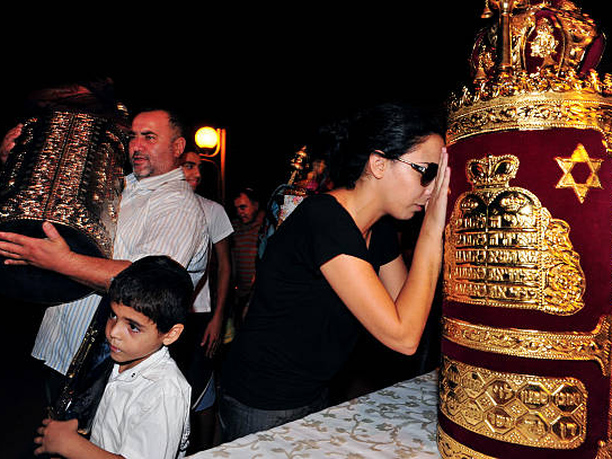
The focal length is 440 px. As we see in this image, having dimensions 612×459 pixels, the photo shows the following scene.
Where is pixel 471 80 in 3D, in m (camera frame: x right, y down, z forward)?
(0.28, -0.25, 0.74)

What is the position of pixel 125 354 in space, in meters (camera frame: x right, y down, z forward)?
(-0.46, 0.32, 1.13)

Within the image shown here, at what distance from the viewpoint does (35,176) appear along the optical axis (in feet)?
3.29

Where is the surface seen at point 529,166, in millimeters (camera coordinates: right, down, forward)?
(320, -91, 633)

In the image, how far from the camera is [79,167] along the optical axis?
1.05 m

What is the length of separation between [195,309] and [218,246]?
3.03 feet

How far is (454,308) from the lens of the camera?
2.35 feet

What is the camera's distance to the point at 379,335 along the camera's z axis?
39.1 inches

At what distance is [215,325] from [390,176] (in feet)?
7.58

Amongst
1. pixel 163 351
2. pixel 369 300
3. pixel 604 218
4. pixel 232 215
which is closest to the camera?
pixel 604 218

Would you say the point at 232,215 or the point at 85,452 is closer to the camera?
the point at 85,452

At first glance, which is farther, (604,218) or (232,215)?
(232,215)

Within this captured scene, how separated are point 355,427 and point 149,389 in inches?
20.8

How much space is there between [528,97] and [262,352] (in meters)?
0.92

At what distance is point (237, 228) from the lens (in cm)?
468

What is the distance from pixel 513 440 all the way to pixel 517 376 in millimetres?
96

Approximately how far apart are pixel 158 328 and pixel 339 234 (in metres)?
0.55

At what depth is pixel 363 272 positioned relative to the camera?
3.33 feet

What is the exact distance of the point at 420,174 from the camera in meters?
1.05

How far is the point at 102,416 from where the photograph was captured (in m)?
1.13

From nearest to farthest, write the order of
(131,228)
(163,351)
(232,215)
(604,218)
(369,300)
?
(604,218) < (369,300) < (163,351) < (131,228) < (232,215)

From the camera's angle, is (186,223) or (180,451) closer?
(180,451)

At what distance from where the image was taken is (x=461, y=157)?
2.34ft
